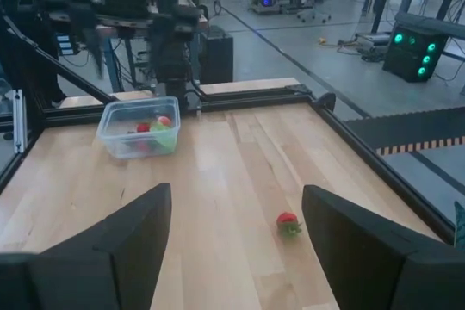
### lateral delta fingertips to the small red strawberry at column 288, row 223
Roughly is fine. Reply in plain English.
The left/right displacement of the small red strawberry at column 288, row 223 relative to the tool tip is 0.10 meters to the right.

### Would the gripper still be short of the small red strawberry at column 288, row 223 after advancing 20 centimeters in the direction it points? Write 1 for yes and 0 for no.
1

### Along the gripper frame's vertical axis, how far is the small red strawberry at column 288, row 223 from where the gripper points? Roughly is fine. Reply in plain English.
The up/down offset of the small red strawberry at column 288, row 223 from the tool axis, in gripper coordinates, is 0.19 meters down.

